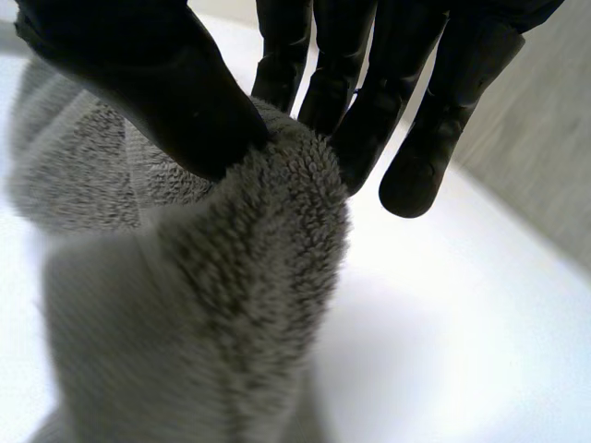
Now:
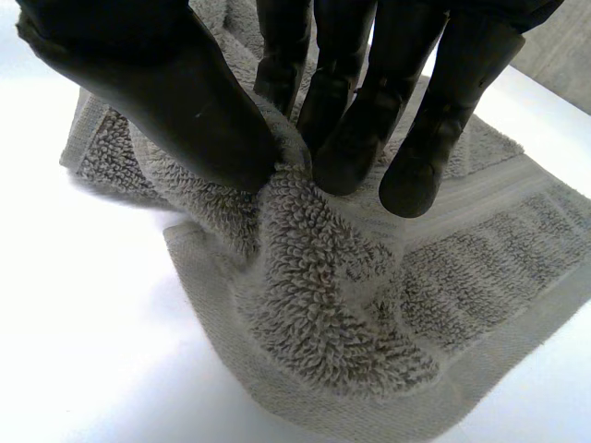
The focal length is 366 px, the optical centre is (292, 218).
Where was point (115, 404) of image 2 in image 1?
out of view
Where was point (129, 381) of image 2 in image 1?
out of view
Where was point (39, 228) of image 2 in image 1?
out of view
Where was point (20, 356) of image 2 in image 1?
out of view
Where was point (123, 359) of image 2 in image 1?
out of view
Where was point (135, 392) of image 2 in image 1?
out of view
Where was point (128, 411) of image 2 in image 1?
out of view
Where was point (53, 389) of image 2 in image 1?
out of view
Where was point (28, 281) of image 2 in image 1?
out of view
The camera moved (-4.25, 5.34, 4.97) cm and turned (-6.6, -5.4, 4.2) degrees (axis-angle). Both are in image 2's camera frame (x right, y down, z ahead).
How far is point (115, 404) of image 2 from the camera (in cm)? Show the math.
Same point in image 1: out of view, so can't triangulate
Estimated depth ≈ 11.1 cm
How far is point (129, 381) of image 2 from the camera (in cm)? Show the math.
Same point in image 1: out of view, so can't triangulate
Estimated depth ≈ 11.6 cm
